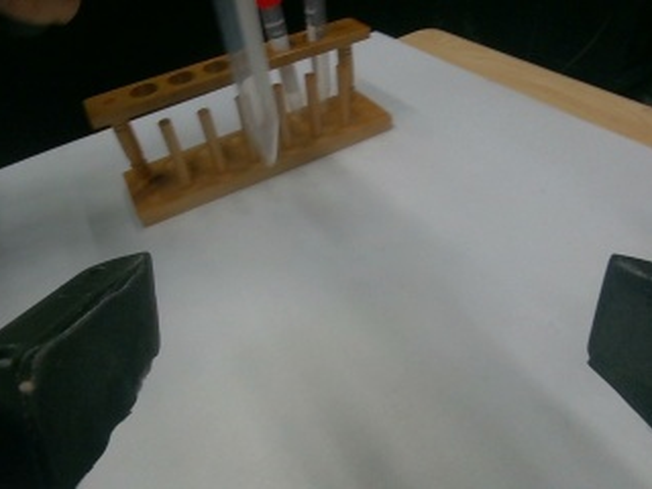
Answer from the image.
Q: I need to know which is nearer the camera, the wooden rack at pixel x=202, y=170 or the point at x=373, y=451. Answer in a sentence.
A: Of the wooden rack at pixel x=202, y=170 and the point at x=373, y=451, the one in front from the camera's view is the point at x=373, y=451.
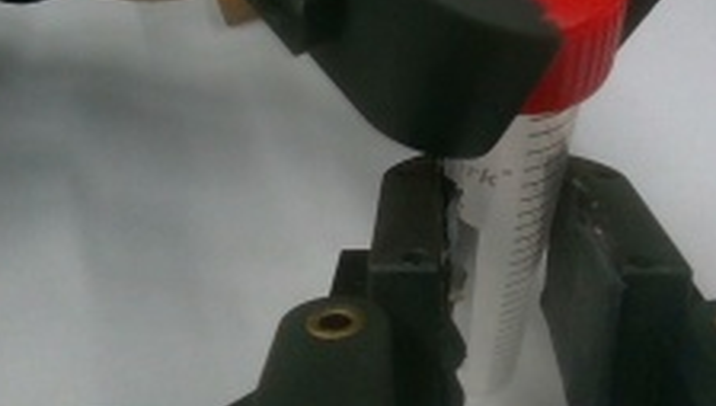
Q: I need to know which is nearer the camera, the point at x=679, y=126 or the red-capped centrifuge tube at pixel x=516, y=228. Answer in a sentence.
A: Of the point at x=679, y=126 and the red-capped centrifuge tube at pixel x=516, y=228, the one in front from the camera's view is the red-capped centrifuge tube at pixel x=516, y=228.
